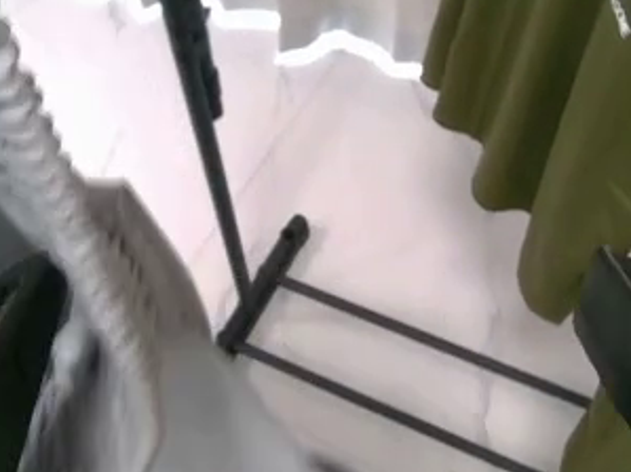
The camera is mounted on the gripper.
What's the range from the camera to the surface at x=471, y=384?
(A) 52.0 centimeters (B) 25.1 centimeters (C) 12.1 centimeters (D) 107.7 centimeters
D

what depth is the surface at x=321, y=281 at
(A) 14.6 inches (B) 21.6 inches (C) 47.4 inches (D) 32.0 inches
C

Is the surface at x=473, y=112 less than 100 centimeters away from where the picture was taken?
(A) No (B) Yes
B

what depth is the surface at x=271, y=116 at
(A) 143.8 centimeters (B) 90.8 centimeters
A

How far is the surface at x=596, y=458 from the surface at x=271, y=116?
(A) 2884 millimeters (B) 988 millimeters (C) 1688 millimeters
B

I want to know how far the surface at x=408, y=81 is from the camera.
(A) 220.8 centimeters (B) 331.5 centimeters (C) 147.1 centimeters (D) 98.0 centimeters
C

